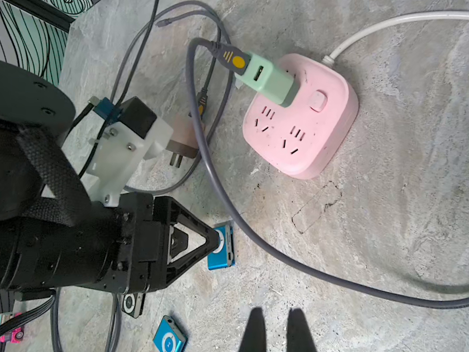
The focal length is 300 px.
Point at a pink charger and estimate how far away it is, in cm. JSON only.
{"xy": [296, 135], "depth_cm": 27.3}
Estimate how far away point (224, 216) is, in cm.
33.4
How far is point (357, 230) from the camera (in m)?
0.254
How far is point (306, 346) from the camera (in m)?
0.076
